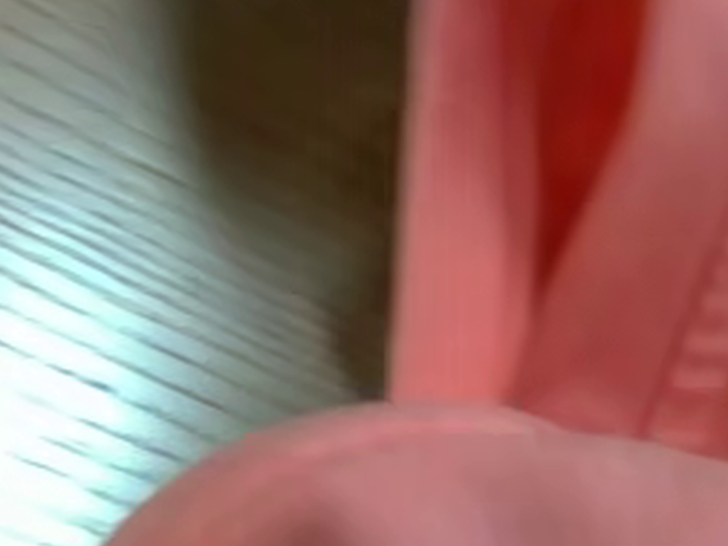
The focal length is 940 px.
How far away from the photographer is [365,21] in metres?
0.152

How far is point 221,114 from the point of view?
0.153 m

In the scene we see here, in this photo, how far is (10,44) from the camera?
147 mm

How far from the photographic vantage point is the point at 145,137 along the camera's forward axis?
15.3 cm

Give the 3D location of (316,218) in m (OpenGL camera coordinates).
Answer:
(-0.007, 0.009, -0.160)

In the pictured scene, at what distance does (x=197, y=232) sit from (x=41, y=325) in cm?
2.9

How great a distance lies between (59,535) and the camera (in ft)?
0.557

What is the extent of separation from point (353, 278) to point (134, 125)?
4.2 cm

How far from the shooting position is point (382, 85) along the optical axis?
155 millimetres

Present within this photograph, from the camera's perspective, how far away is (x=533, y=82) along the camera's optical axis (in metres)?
0.139

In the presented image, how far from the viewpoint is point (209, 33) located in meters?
0.150

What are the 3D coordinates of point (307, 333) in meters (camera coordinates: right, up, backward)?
(-0.009, -0.011, -0.165)

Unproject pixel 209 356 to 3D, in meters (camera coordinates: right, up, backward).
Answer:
(-0.026, -0.015, -0.164)

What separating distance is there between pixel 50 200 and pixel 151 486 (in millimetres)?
52

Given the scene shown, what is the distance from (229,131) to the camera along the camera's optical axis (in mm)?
154
